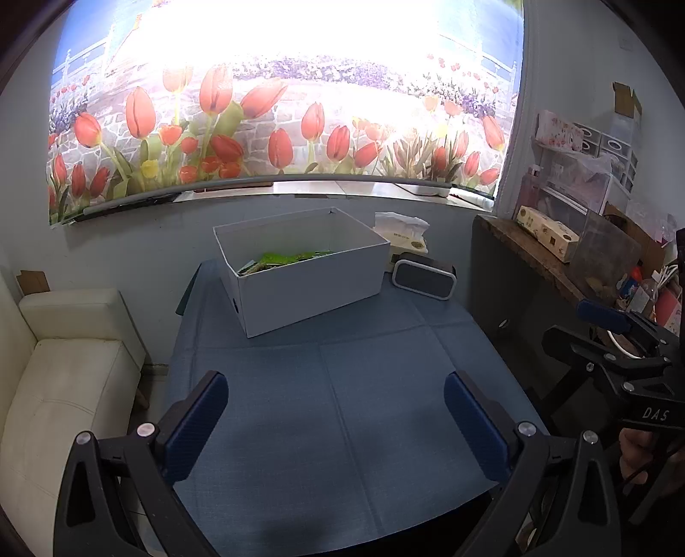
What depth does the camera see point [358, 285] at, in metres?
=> ~0.495 m.
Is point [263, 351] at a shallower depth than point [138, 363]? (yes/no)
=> Yes.
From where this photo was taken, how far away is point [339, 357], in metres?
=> ~0.403 m.
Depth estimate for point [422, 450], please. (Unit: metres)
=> ~0.285 m.
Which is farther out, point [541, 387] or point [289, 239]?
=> Point [541, 387].
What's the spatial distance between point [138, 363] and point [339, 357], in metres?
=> ~0.850 m.
